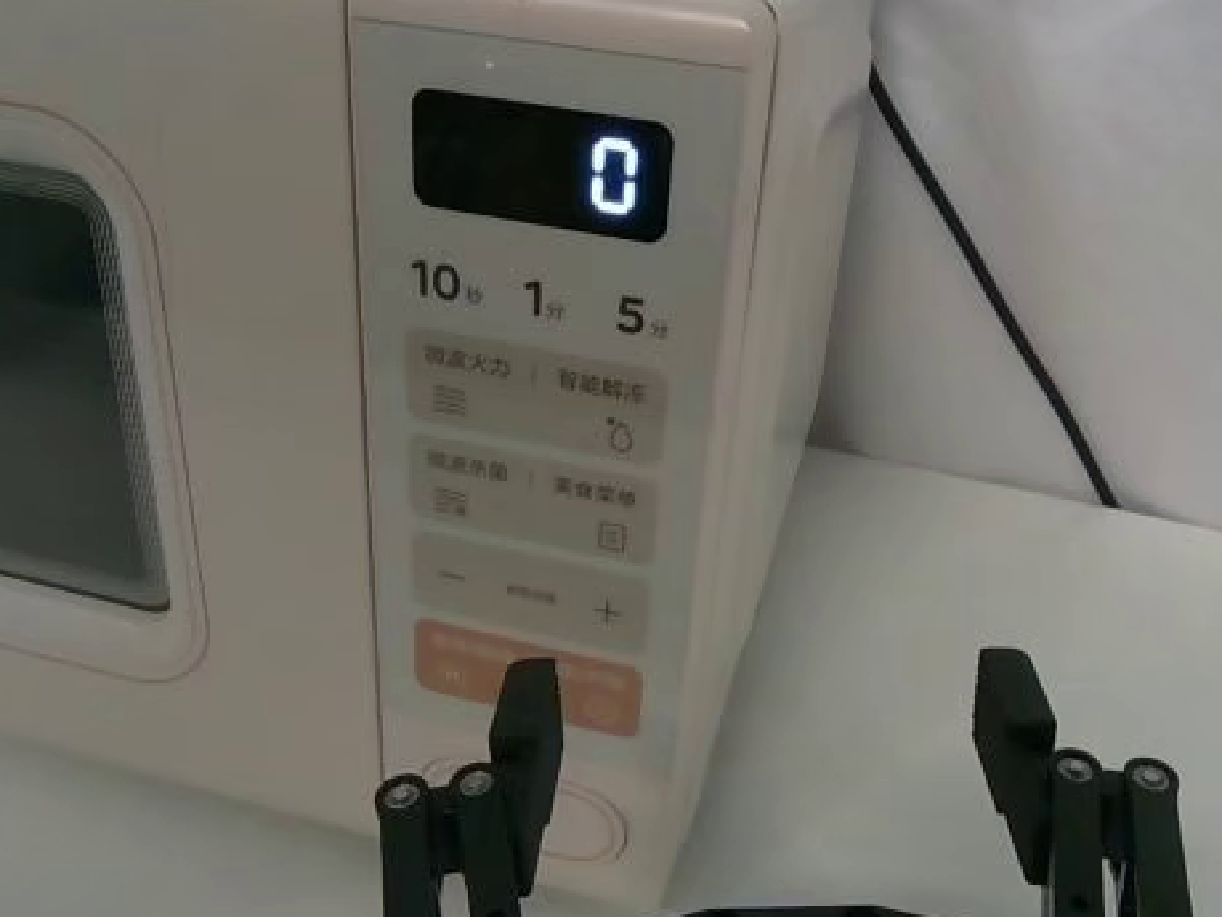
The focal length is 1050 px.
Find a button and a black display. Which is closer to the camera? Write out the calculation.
Button: pixel (593, 830), depth ≈ 27.4 cm
Black display: pixel (540, 166), depth ≈ 20.3 cm
Compare the depths: 20.3 < 27.4
Closer to the camera: black display
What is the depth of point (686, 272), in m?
0.21
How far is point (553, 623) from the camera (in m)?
0.25
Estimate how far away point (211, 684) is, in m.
0.28
